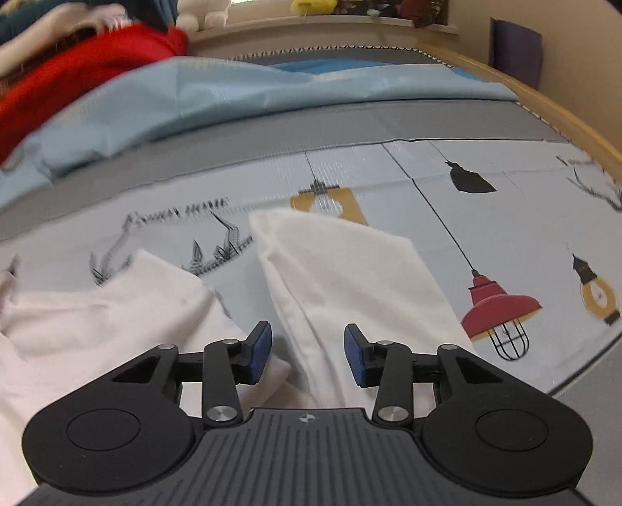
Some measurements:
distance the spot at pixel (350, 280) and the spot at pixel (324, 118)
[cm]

32.9

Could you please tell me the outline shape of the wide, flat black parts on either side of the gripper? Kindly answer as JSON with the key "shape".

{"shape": "round"}

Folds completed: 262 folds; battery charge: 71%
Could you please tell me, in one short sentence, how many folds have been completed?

262 folds have been completed.

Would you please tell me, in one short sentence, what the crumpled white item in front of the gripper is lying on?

It is lying on a pale sheet printed with hanging lamps.

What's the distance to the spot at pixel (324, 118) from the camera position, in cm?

40.5

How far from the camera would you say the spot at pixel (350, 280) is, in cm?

16.6

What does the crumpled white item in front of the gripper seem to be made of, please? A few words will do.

Soft fabric

